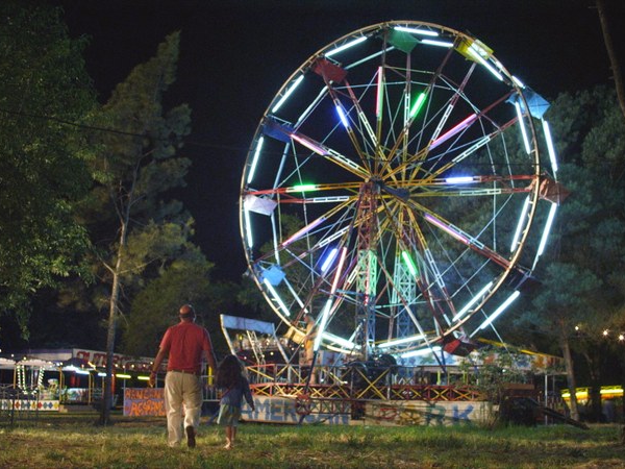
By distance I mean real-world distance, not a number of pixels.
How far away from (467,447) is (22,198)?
25.8 ft

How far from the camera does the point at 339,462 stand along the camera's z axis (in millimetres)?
8586

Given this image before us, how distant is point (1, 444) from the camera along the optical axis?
391 inches

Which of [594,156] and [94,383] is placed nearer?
[594,156]

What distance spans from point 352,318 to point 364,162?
1817 centimetres

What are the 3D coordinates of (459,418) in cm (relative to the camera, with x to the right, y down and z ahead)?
(346, 432, 1990)

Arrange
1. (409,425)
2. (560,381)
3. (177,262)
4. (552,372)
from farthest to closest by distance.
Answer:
1. (560,381)
2. (177,262)
3. (552,372)
4. (409,425)

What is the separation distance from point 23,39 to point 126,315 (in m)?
26.3

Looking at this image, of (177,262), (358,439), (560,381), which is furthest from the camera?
(560,381)

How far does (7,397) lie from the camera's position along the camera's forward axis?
28388 mm

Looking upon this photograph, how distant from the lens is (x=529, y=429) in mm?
15995

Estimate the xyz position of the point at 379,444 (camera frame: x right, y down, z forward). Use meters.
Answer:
(0.88, 2.74, 11.08)

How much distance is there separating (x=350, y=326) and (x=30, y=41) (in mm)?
28093

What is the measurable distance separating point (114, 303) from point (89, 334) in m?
18.7

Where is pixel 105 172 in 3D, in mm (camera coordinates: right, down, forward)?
(-5852, -1754, 24007)

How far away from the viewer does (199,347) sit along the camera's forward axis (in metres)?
9.72

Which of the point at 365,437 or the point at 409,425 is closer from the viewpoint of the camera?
the point at 365,437

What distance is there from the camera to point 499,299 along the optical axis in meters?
35.3

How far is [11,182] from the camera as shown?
44.0 ft

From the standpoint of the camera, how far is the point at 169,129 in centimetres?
2716

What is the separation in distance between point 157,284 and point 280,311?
42.1 ft

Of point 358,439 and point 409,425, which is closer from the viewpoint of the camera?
point 358,439

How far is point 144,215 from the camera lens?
36853 millimetres
